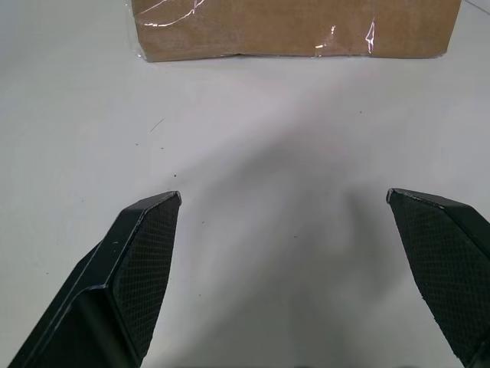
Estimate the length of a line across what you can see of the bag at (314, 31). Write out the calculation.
Physical span ≈ 20.5 cm
Edges: (136, 31), (452, 31)
Span in pixels = 452 − 136 = 316 px
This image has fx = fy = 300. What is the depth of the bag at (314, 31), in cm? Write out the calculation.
Depth = focal length × physical span ÷ span in pixels = 300 × 20.5 ÷ 316 = 19.5 cm
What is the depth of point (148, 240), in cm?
7.4
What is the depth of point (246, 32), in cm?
19.0
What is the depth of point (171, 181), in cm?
16.2
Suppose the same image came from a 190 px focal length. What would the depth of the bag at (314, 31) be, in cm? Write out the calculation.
Depth = focal length × physical span ÷ span in pixels = 190 × 20.5 ÷ 316 = 12.3 cm
